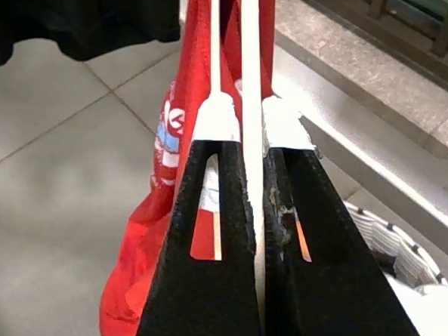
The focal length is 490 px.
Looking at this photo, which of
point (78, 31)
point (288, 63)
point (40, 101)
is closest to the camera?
point (78, 31)

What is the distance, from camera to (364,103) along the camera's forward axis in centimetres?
86.3

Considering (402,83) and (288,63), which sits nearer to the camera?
(402,83)

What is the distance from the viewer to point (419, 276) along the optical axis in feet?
2.02

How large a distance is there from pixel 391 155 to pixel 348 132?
10.7cm

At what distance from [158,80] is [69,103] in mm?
239

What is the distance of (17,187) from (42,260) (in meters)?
0.20

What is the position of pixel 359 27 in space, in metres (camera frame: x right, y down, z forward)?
(0.246, -0.256, 0.874)

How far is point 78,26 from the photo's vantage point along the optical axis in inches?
21.89

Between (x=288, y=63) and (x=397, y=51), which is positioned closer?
(x=397, y=51)

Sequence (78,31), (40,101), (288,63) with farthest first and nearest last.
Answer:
(40,101), (288,63), (78,31)

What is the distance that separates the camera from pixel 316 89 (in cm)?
98.7

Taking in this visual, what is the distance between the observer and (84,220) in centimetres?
105.6

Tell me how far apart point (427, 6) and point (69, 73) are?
35.62 inches

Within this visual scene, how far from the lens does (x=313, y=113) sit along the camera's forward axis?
1.06 m

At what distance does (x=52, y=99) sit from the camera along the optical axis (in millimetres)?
1250

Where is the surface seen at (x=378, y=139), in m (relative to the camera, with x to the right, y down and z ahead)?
(0.289, -0.056, 0.922)

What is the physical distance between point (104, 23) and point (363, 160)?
624 millimetres

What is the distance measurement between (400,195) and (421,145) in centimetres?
19.5

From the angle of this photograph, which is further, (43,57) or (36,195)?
(43,57)

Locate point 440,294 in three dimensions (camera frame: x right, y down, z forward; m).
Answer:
(0.239, 0.139, 0.558)

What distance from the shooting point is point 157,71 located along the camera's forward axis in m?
1.30

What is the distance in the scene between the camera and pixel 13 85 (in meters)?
1.27
